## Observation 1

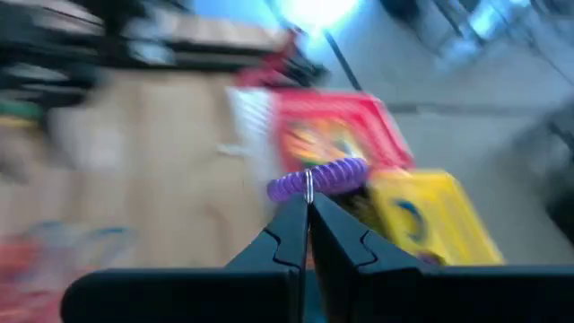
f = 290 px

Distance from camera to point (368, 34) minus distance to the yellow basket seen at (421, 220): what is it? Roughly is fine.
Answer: 2.32 meters
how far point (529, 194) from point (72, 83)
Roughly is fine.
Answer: 2.75 meters
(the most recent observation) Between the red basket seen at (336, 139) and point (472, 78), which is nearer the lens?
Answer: The red basket seen at (336, 139)
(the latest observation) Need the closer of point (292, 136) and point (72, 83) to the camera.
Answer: Point (292, 136)
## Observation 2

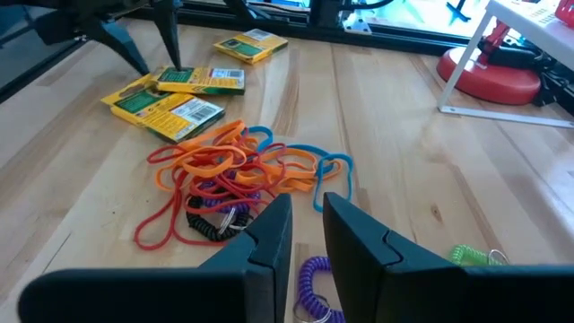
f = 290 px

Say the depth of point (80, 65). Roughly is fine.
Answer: 0.38 meters
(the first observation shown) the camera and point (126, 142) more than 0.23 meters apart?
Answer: Yes
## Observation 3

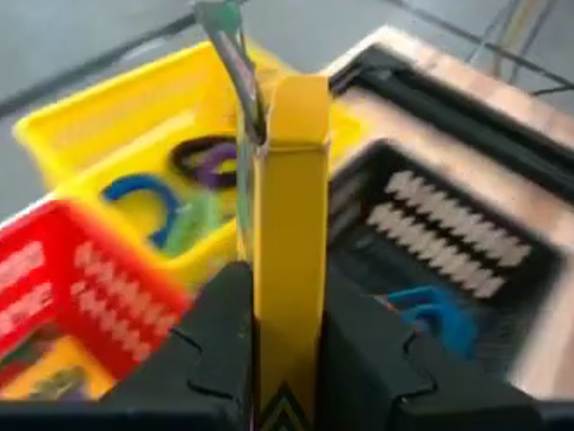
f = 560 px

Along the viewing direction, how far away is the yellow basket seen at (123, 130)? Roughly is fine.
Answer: 0.31 meters
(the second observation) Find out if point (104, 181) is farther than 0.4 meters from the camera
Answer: No
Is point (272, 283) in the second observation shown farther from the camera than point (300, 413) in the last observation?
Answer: No
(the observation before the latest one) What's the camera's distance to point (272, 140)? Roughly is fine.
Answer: 0.30 meters
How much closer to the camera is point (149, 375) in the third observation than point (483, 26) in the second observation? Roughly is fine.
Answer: 0.25 meters
